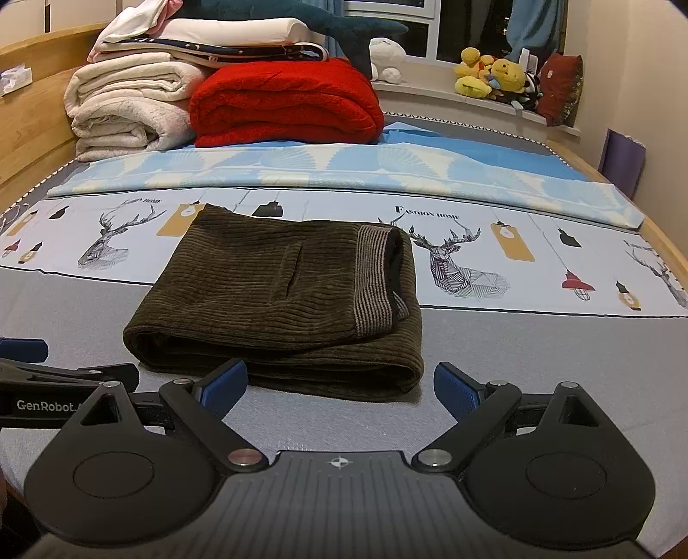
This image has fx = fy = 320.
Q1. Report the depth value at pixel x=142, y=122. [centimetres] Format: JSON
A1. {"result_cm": 77.9}

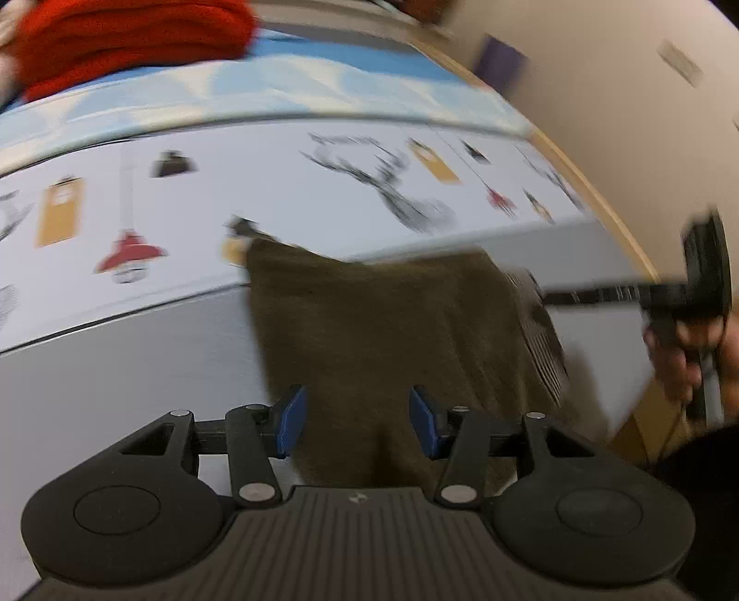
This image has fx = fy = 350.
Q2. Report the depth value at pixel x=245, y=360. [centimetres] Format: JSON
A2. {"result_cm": 28.7}

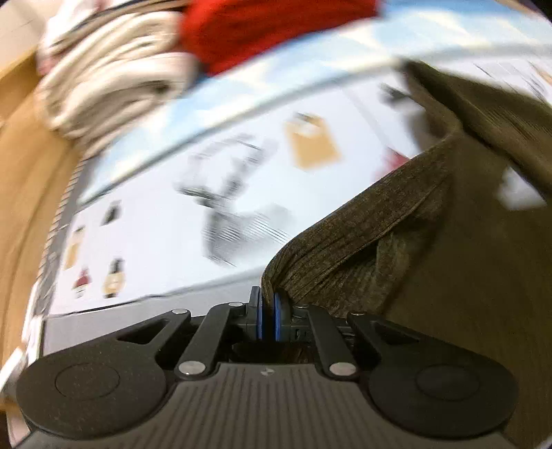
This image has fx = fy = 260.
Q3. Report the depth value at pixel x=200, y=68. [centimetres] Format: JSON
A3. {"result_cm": 64.4}

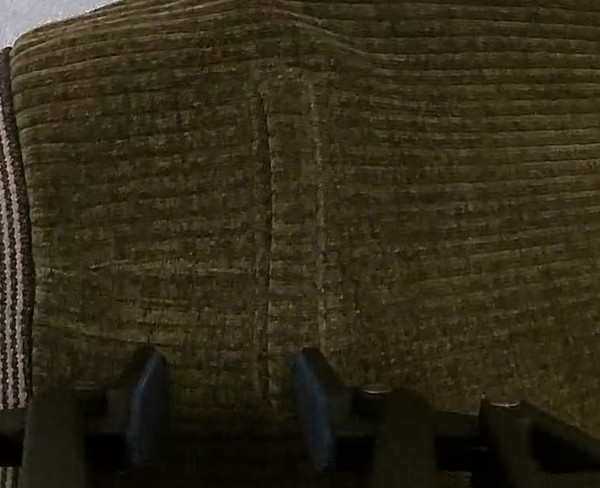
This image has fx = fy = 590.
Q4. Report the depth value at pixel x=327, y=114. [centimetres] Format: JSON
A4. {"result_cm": 18.4}

